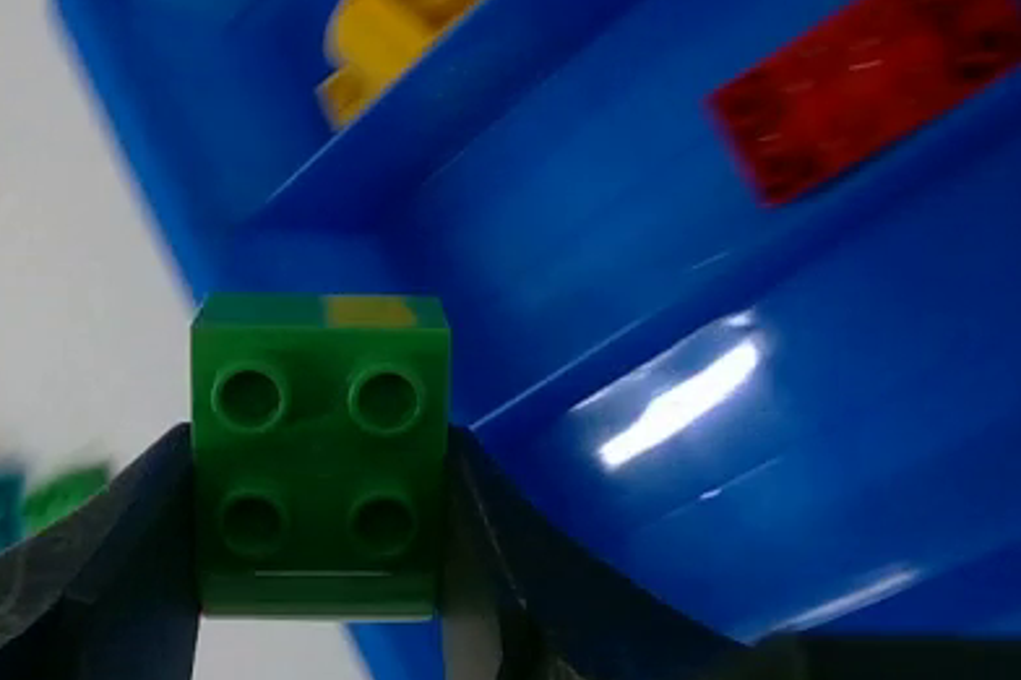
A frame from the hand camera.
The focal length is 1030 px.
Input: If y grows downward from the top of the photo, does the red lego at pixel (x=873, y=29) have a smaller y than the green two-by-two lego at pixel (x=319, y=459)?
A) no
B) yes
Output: B)
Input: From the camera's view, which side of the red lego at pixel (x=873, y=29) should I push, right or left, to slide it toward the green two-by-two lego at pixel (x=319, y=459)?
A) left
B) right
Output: B)
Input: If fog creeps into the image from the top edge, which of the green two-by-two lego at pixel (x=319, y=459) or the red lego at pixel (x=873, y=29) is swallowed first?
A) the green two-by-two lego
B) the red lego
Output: B)
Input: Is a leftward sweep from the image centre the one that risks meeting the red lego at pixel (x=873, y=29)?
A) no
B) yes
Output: A)
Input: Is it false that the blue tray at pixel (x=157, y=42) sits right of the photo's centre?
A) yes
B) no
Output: A)
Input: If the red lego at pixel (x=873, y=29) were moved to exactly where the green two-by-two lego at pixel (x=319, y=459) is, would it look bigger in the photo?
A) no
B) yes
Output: B)
